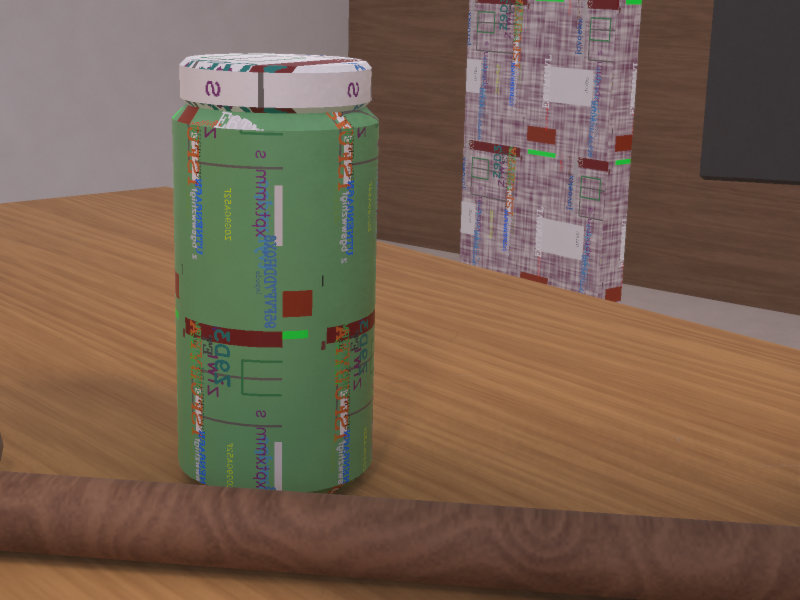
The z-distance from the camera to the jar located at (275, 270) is 42.2 cm.
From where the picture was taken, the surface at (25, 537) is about 39.3 cm away.
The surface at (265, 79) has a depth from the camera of 41.0 cm.
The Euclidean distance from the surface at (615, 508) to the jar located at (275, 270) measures 14.6 cm.
